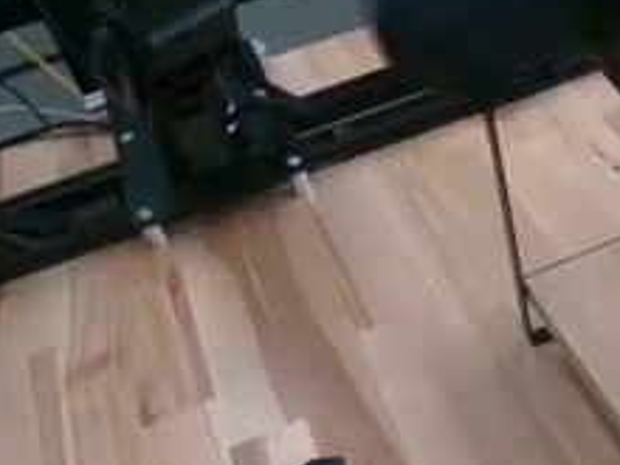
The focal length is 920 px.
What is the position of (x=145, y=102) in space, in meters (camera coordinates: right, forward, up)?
(-0.100, 0.621, 0.080)

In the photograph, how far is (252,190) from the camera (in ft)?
2.17

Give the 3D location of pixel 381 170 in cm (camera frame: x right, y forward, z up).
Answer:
(5.3, 65.7, 4.3)

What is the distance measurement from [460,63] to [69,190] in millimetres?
454

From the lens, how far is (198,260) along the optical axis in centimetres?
63.0

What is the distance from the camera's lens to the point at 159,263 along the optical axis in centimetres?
63.8

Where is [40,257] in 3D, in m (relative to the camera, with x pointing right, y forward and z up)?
(-0.176, 0.661, -0.020)

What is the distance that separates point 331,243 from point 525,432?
0.21 meters

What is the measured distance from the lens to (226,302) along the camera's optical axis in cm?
58.9

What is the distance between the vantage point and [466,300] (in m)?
0.53

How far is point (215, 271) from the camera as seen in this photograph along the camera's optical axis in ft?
2.02

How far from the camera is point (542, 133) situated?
2.104 feet

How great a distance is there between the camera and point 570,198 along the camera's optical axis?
1.898 feet

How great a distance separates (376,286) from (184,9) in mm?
197

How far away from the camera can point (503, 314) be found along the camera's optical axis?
0.52m

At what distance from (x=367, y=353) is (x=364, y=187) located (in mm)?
159
